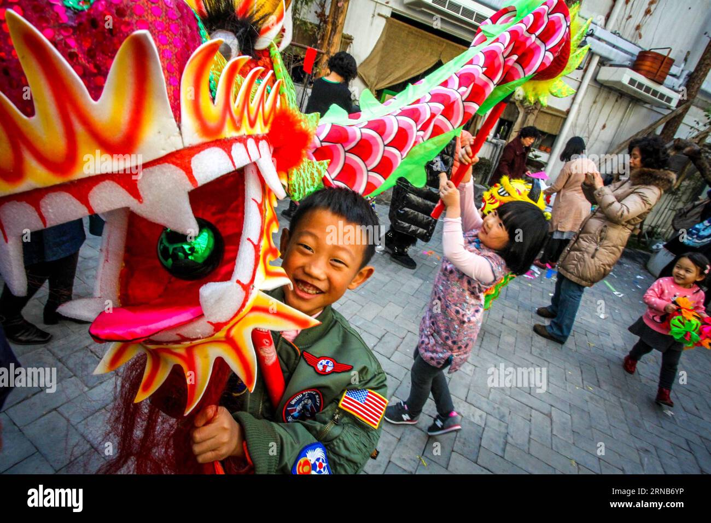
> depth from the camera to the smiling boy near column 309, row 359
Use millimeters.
1099
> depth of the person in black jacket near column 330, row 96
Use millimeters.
3099
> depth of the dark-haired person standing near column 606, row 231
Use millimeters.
2719
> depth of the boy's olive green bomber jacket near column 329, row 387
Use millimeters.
1076
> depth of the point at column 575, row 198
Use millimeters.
3488
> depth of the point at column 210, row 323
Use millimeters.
768
